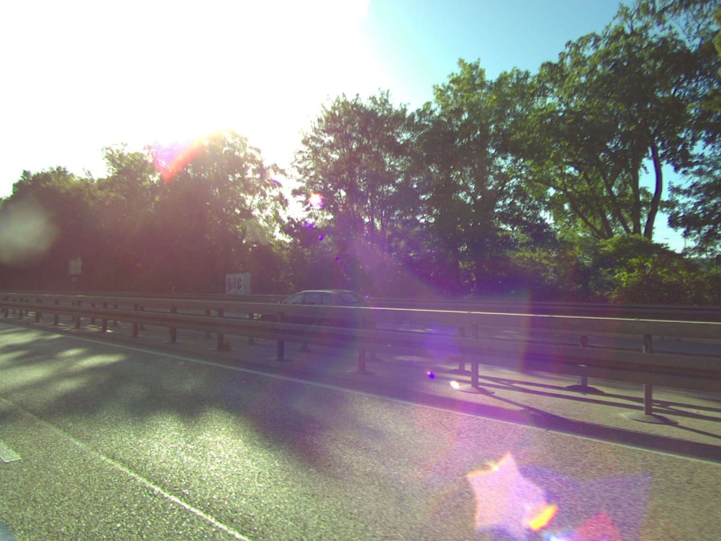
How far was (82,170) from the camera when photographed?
169ft

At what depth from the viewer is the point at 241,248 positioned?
132 ft

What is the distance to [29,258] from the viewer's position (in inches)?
2057

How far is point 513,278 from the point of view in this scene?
23.3m

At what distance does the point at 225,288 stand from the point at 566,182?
2521 cm

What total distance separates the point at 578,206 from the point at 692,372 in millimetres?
25011

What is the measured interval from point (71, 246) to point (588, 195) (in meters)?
47.4

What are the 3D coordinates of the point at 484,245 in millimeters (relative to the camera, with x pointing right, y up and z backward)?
(6797, 1335, -26239)

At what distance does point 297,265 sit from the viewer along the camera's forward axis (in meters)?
34.7

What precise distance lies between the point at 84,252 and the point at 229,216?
794 inches

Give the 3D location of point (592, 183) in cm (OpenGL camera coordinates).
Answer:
(1298, 473, -2683)

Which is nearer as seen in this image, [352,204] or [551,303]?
[551,303]

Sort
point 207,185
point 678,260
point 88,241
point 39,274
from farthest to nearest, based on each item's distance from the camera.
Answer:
point 39,274 → point 88,241 → point 207,185 → point 678,260

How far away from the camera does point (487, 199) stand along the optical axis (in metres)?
21.9

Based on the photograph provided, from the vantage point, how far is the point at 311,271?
31.5 m

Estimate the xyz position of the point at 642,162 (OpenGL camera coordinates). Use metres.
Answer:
(15.01, 5.56, -25.63)

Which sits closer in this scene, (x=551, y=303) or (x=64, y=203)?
(x=551, y=303)

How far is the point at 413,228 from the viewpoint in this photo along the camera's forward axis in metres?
29.6

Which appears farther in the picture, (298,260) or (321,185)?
(298,260)

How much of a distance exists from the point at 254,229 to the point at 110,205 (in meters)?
24.8

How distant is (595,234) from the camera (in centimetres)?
2796

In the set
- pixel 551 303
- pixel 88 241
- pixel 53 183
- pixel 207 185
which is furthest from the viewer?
pixel 53 183

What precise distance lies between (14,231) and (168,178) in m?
34.5
